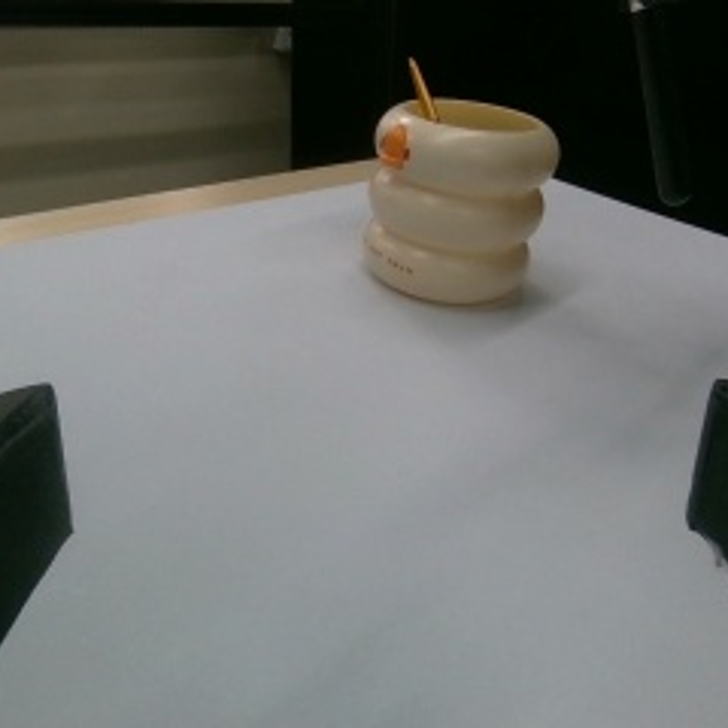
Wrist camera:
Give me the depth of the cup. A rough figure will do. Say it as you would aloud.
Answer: thirty-five centimetres
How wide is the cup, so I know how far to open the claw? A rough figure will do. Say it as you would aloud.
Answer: nine centimetres
